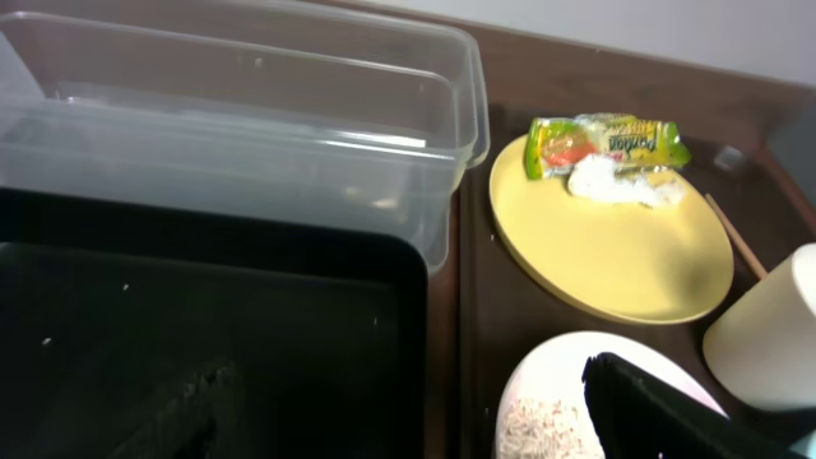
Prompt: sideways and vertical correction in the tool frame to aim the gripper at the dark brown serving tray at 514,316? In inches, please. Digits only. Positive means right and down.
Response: [+2.6, +3.7]

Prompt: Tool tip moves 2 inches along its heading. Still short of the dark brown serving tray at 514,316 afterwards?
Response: yes

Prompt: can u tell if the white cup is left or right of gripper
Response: right

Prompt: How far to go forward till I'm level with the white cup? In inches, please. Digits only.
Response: 4.1

